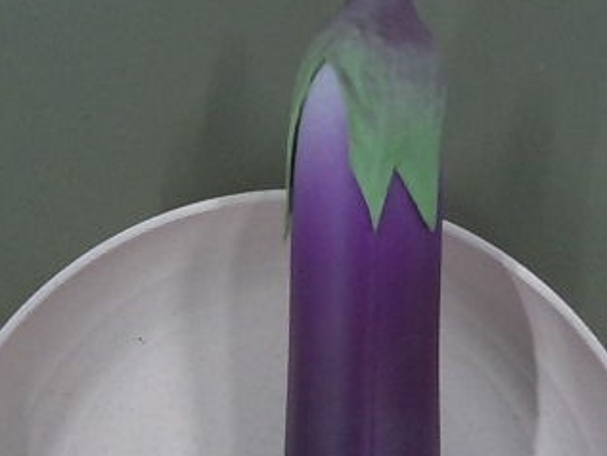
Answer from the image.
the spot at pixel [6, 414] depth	24.9 cm
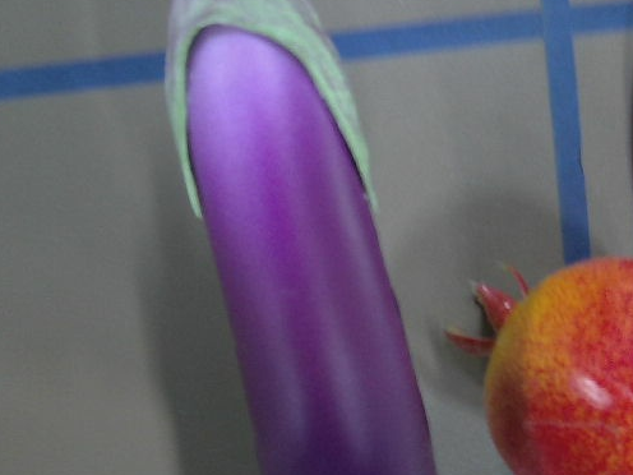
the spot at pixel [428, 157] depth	19.7 cm
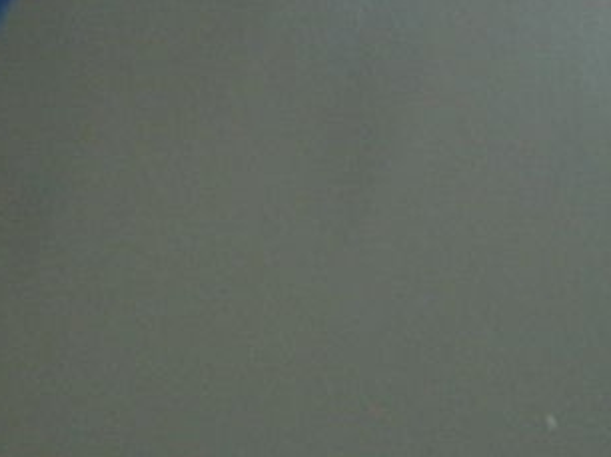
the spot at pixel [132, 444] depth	25.0 cm
